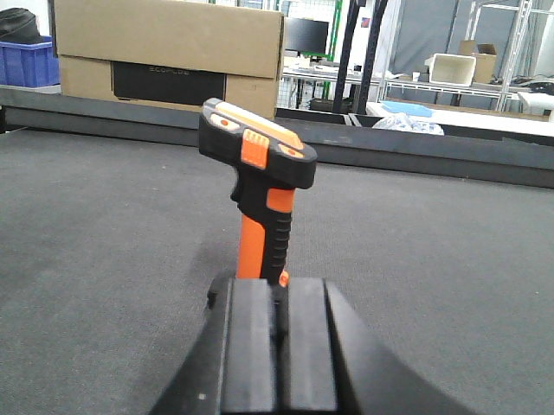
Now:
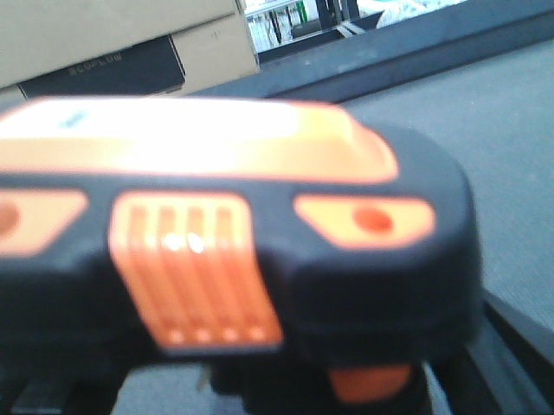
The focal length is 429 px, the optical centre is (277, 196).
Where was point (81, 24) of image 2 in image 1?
[173, 44]
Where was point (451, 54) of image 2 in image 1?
[398, 161]
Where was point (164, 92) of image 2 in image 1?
hidden
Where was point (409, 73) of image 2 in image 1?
[367, 161]
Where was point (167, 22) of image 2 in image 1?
[228, 67]
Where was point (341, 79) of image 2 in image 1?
[324, 147]
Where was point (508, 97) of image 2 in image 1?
[412, 196]
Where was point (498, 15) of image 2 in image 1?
[432, 149]
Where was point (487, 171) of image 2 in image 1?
[373, 221]
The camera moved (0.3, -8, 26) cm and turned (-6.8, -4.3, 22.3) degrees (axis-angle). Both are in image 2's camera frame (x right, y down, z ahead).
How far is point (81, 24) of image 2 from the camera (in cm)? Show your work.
Match in image 1: (173, 44)
Lens distortion: small
Without the rotation = (173, 44) rotated by (6.8, 4.3, -22.3) degrees = (141, 36)
Parallax in x = 141 - 81 = 60 px
Pixels from centre = 141 - 277 = -136 px
Depth = (focal length * move right - pixels from centre * move ahead) / parallax = (429 * 0.3 - (-136) * 26) / 60 = (128.7 - (-3536)) / 60 = 3664.7 / 60 = 61.1 cm
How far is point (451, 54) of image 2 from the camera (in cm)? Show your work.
Match in image 1: (398, 161)
Lens distortion: small
Without the rotation = (398, 161) rotated by (6.8, 4.3, -22.3) degrees = (402, 57)
Parallax in x = 402 - 451 = -49 px
Pixels from centre = 402 - 277 = 125 px
Depth = (focal length * move right - pixels from centre * move ahead) / parallax = (429 * 0.3 - 125 * 26) / (-49) = (128.7 - 3250) / (-49) = -3121.3 / (-49) = 63.7 cm
